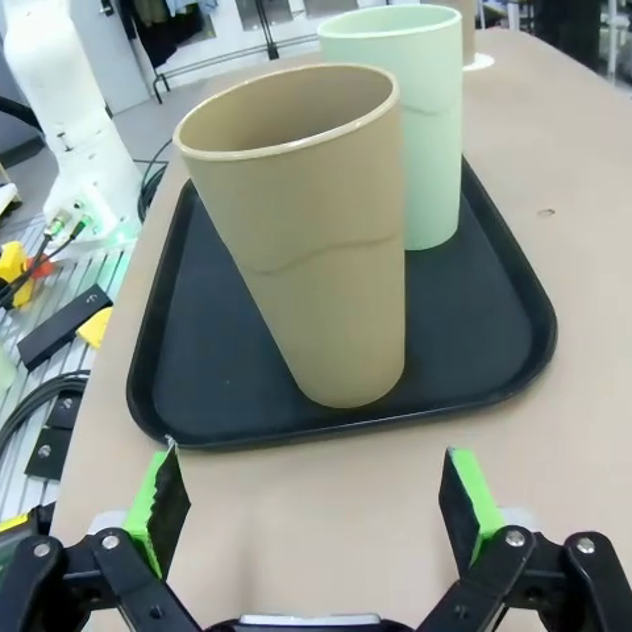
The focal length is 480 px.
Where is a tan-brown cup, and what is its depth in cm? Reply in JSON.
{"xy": [291, 154], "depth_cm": 13.4}
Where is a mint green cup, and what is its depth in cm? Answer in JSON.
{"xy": [411, 40], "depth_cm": 20.7}
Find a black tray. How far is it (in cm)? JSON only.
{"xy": [210, 385], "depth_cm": 28.6}
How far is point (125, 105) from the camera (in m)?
3.597
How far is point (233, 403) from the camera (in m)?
0.273
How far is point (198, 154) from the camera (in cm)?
14.4
